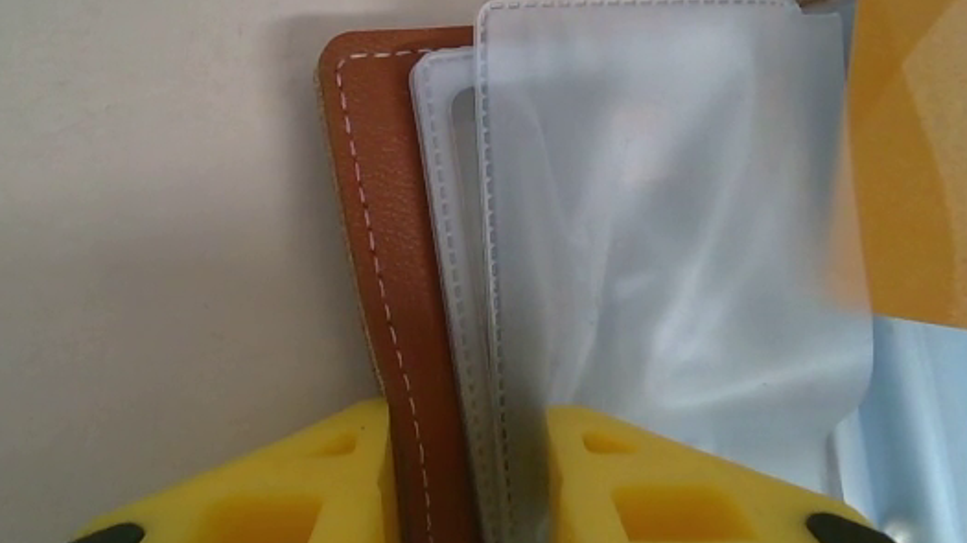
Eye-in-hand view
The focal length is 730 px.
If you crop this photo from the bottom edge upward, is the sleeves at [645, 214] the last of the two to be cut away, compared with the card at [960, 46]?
no
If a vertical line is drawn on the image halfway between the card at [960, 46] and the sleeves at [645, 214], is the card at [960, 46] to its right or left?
right
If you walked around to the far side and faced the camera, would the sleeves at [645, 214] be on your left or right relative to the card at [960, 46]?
right
